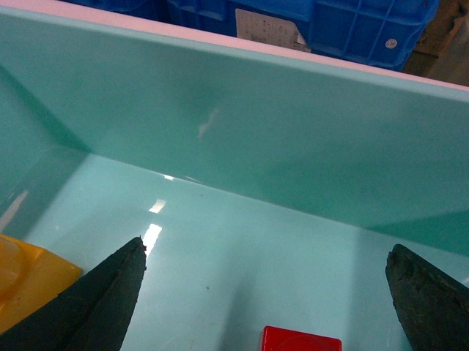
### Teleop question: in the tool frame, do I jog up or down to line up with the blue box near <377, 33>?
up

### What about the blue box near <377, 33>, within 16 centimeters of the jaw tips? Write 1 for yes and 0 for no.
0

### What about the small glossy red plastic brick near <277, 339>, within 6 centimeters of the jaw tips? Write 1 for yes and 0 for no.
1

